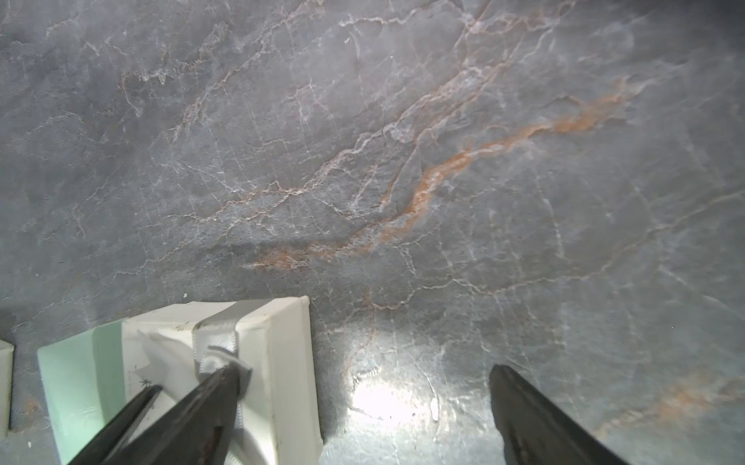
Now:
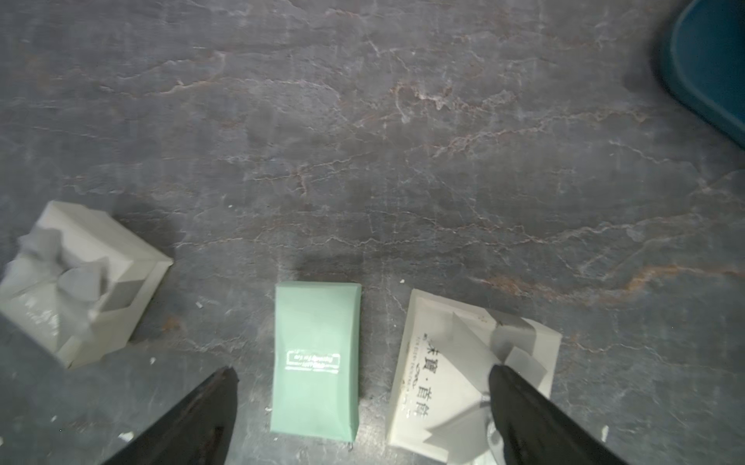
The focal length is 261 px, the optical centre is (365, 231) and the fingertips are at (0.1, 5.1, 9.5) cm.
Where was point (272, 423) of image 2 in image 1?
out of view
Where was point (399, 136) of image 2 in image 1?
[139, 134]
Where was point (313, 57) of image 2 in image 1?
[50, 88]
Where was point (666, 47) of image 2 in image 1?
out of view
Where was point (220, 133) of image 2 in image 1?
[11, 206]
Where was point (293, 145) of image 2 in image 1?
[62, 189]
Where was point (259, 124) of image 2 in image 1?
[33, 182]
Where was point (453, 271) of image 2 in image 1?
[225, 265]
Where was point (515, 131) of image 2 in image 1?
[239, 69]
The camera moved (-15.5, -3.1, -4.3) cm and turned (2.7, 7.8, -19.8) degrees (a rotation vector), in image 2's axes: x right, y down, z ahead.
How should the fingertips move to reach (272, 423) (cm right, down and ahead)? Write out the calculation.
Match in image 1: out of view, so can't triangulate
Depth: about 15.1 cm
Right of the camera: about -5.4 cm
Down from the camera: about 10.4 cm
From the fingertips = (right, down, depth) - fingertips = (-5.4, 10.4, 15.1) - (0.1, 5.1, 9.5) = (-5.5, 5.3, 5.6) cm
Between the fingers? no
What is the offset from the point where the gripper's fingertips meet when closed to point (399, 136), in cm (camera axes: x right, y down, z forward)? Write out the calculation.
Match in image 1: (139, 134)
Lens distortion: small
Without the rotation = (139, 134) rotated by (-2.7, -7.8, 19.8) degrees = (128, 52)
Shift in x = 128 - 399 = -271 px
Pixels from centre = 128 - 365 = -237 px
Depth = (focal length * move right - pixels from centre * move ahead) / shift = (261 * (-15.5) - (-237) * (-4.3)) / (-271) = (-4045.5 - 1019.1) / (-271) = -5064.6 / (-271) = 18.7 cm
Right of the camera: about 2.4 cm
Down from the camera: about -6.3 cm
From the fingertips = (right, down, depth) - fingertips = (2.4, -6.3, 18.7) - (0.1, 5.1, 9.5) = (2.3, -11.4, 9.2) cm
Between the fingers? no
